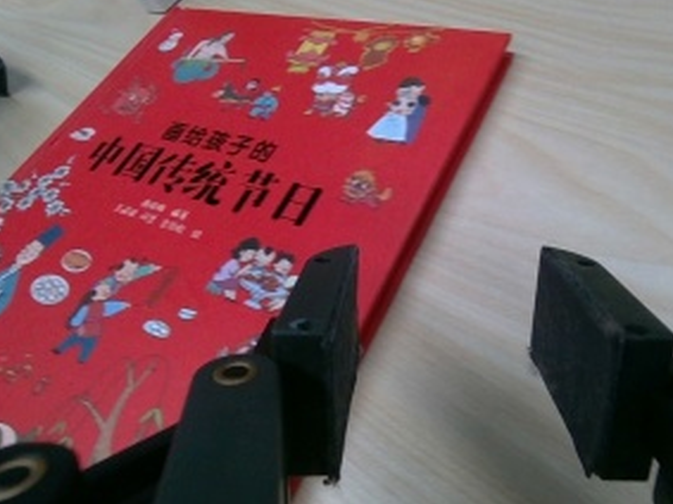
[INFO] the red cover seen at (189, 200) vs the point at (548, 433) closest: The point at (548, 433).
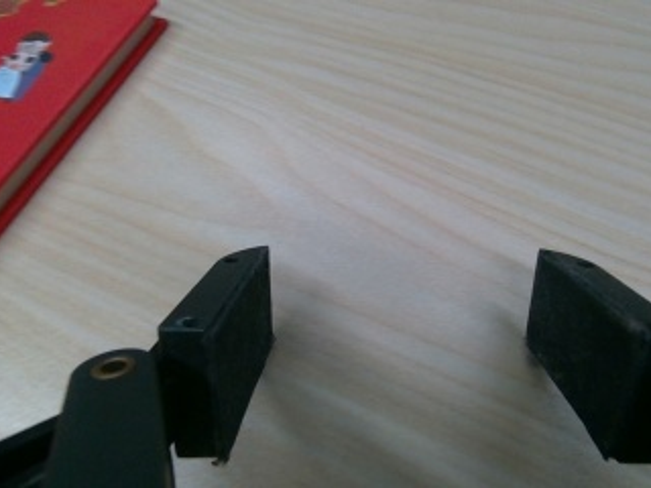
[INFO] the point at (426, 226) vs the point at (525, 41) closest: The point at (426, 226).
